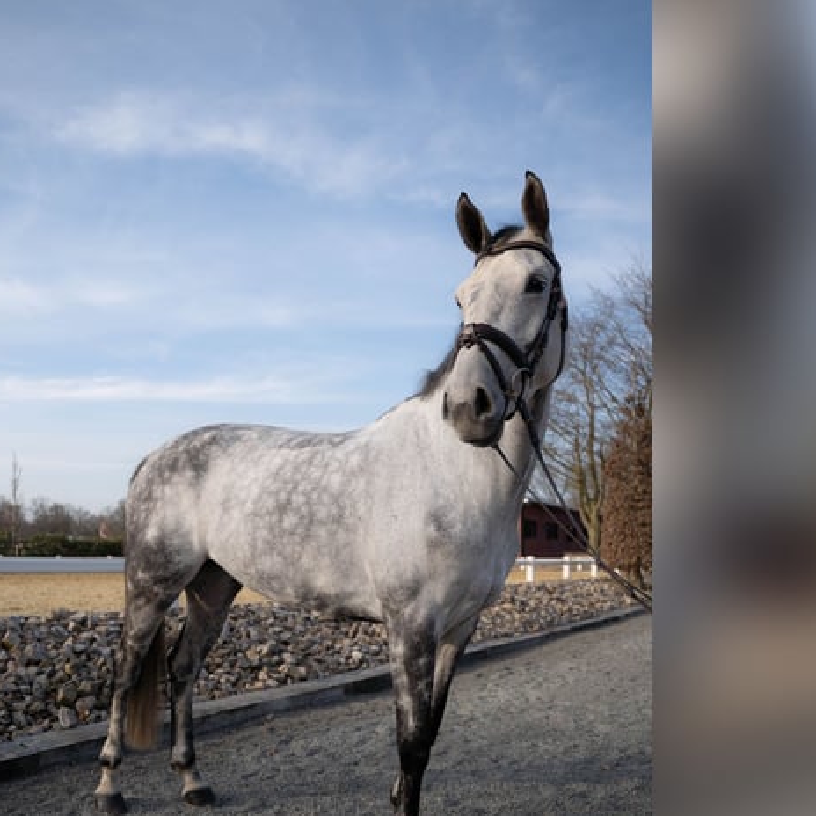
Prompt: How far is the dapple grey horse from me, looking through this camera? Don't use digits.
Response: Three hundred forty-four centimetres

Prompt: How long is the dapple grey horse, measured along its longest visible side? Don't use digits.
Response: Two hundred fifty centimetres

